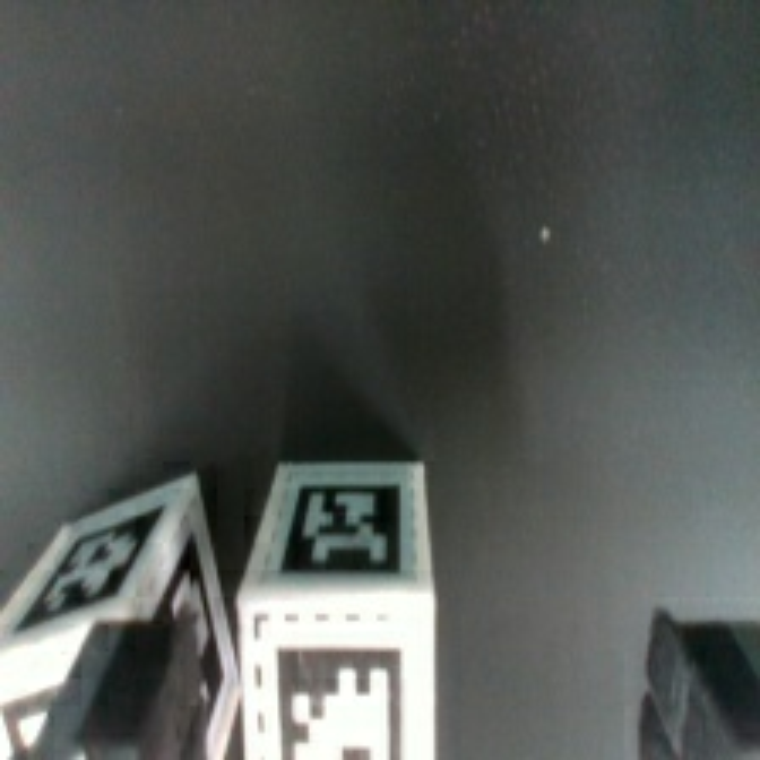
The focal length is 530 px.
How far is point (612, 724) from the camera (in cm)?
12.0
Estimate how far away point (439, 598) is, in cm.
11.6
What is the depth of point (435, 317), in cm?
10.6
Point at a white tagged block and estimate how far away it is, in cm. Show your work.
Position in the image: (337, 598)
Edges: (239, 612), (432, 612)
Span in pixels = 432 - 239 = 193 px
True span: about 3.0 cm
Depth = focal length * true span / span in pixels = 530 * 3.0 / 193 = 8.2 cm
